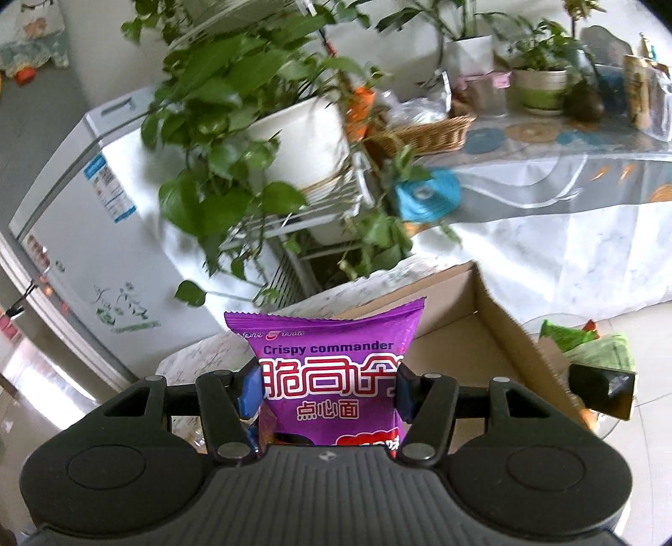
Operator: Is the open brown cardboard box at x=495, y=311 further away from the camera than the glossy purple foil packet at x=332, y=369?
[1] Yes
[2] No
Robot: 1
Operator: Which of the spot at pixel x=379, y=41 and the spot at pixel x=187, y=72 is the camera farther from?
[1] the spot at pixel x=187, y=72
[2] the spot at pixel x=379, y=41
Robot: 2
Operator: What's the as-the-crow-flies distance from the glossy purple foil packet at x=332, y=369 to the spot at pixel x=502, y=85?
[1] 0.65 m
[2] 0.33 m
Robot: 1
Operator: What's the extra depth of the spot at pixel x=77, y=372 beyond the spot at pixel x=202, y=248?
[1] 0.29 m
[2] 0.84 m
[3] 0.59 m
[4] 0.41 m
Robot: 1
